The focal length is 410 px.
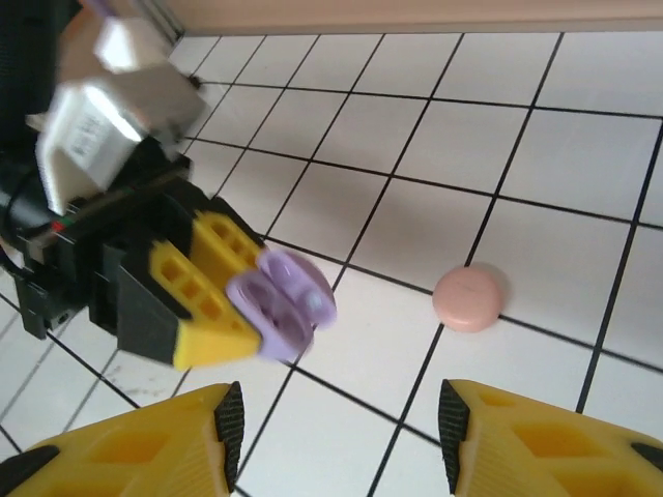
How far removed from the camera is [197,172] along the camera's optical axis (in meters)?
0.517

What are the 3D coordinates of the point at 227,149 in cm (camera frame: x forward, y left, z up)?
(51.4, 13.1, 13.0)

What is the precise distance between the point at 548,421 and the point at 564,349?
9.48 inches

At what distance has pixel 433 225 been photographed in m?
0.356

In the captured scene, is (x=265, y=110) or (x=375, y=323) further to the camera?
(x=265, y=110)

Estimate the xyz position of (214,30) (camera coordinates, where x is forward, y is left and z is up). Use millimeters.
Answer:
(683, 196, 374)

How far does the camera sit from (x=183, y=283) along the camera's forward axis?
18.0cm

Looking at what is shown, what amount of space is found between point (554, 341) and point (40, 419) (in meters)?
0.491

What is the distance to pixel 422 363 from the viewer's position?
305 millimetres

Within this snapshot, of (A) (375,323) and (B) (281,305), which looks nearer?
(B) (281,305)

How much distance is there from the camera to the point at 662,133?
0.318 meters

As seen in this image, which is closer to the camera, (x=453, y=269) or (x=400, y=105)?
(x=453, y=269)

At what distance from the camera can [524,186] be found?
0.340 meters

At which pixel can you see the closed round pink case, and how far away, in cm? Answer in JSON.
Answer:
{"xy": [468, 298], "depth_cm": 29.4}

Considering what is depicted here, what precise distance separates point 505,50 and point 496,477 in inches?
17.98

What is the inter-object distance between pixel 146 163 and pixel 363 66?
0.359m

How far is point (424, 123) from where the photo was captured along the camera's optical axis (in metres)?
0.412

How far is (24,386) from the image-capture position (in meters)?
0.455
